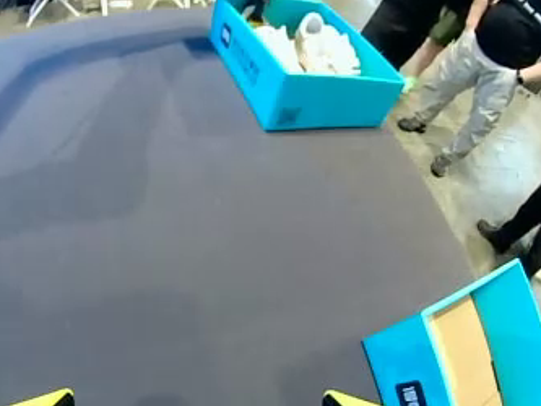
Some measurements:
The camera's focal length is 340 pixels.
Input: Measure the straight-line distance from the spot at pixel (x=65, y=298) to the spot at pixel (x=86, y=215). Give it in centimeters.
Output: 13.3
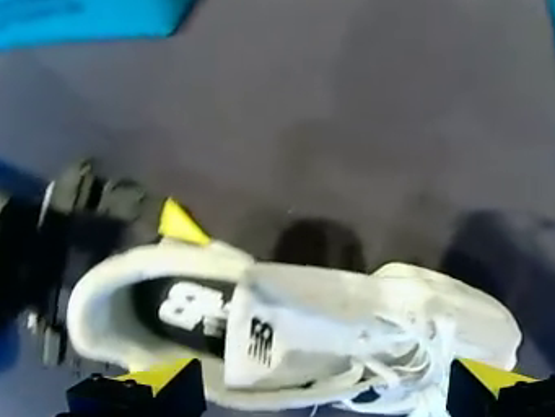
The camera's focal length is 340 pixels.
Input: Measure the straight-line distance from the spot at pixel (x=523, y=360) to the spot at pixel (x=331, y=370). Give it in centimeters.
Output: 21.3
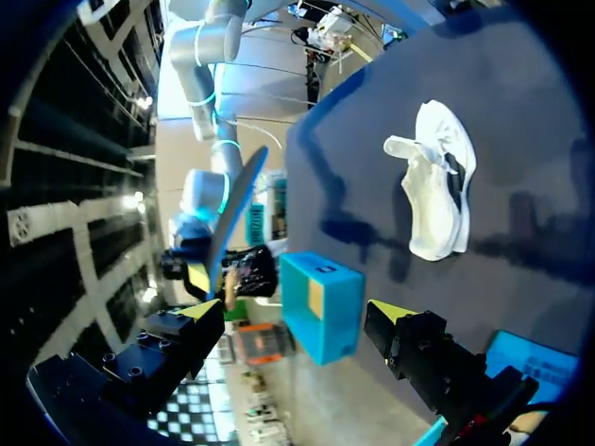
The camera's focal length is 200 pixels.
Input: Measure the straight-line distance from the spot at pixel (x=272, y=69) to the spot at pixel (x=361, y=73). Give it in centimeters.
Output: 220.5
